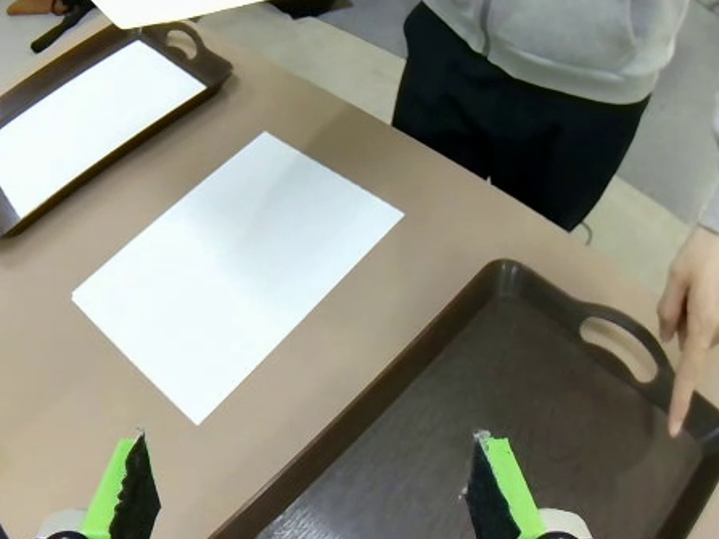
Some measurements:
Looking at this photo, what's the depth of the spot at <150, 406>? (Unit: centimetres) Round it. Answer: Approximately 49 cm.
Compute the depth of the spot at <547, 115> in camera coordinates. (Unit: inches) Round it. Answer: I'd say 28 in.
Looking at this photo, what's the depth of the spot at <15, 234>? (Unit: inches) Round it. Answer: The spot at <15, 234> sits about 24 in away.
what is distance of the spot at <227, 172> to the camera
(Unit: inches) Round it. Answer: I'd estimate 26 in.
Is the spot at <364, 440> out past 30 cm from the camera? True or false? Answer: true
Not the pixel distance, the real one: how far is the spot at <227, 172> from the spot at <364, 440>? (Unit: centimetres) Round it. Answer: 35 cm
